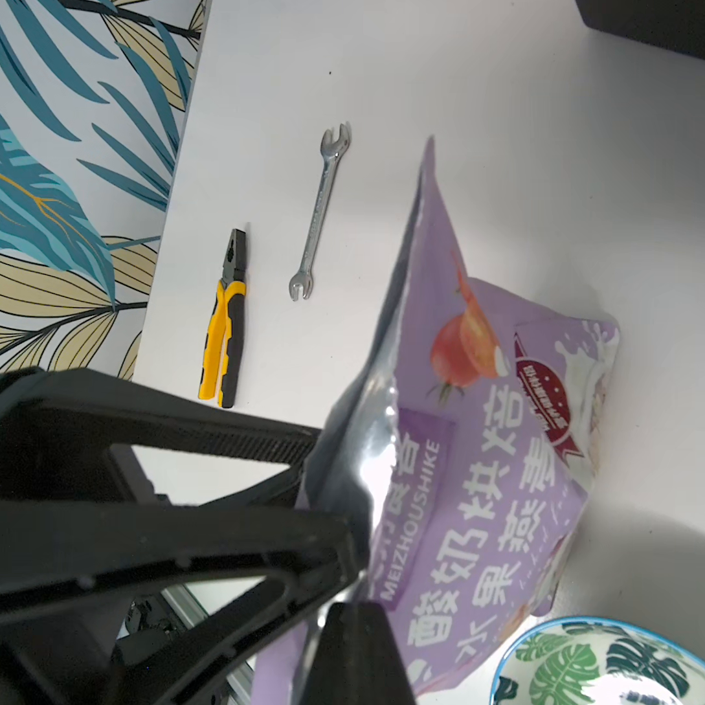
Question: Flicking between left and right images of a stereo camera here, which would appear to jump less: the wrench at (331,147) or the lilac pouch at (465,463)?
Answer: the wrench

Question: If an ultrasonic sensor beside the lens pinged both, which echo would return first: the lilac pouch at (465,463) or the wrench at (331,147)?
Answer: the lilac pouch

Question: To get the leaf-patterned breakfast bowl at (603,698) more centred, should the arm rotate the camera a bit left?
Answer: no

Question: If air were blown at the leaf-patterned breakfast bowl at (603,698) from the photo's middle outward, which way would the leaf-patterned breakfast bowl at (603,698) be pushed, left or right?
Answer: right

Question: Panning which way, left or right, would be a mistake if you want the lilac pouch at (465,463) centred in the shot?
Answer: left

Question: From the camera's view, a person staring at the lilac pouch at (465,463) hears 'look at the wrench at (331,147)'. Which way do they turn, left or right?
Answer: left

